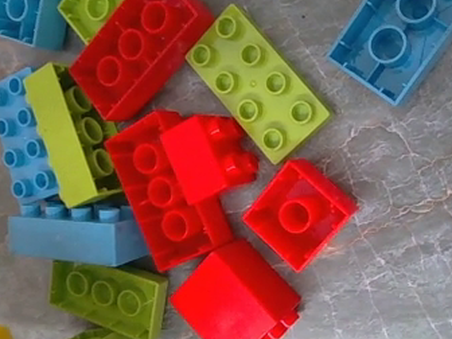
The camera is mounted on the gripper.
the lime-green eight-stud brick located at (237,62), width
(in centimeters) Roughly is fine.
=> 3 centimeters
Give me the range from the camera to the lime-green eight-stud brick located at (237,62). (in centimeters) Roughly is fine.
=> 22 centimeters
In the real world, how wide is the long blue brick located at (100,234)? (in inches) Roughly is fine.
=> 1 inch
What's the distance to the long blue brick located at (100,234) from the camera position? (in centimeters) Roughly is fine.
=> 23 centimeters
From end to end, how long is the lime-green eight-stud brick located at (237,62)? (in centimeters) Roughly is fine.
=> 6 centimeters
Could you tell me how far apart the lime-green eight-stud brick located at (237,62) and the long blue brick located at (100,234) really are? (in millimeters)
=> 96 millimeters
